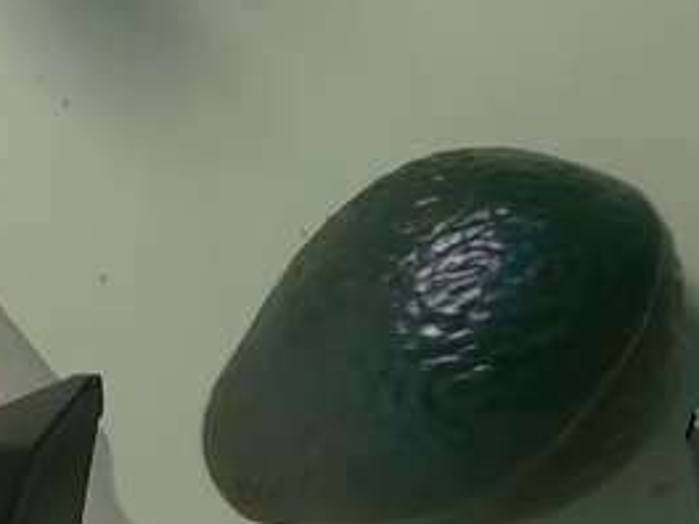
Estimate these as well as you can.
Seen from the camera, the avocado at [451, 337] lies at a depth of 13.6 cm.
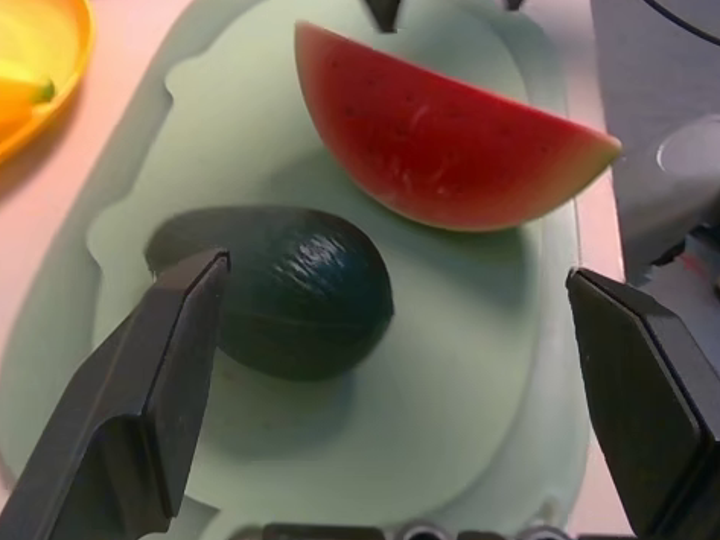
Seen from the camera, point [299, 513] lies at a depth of 19.5 cm.
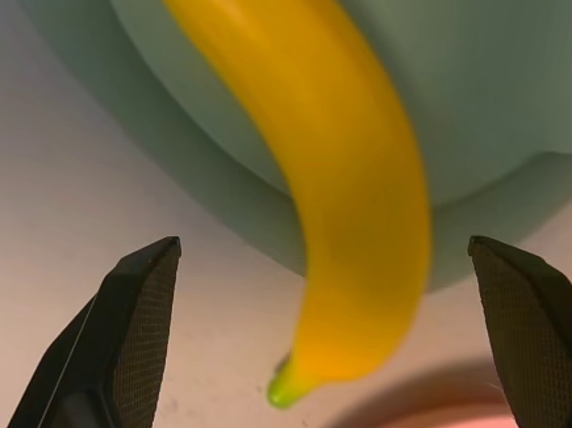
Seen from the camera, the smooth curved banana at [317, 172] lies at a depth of 14.9 cm.
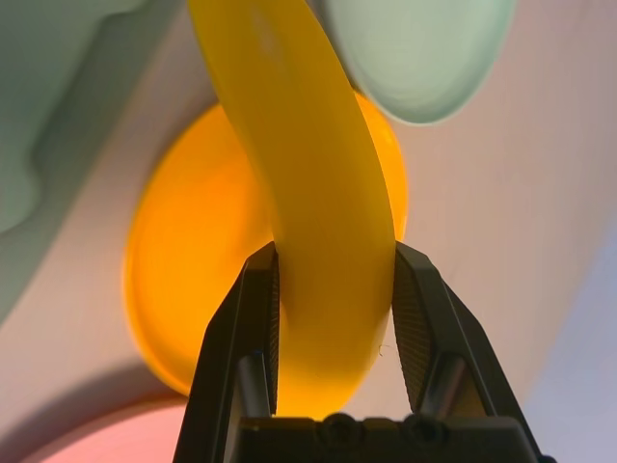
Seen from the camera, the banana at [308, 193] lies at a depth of 10.2 cm.
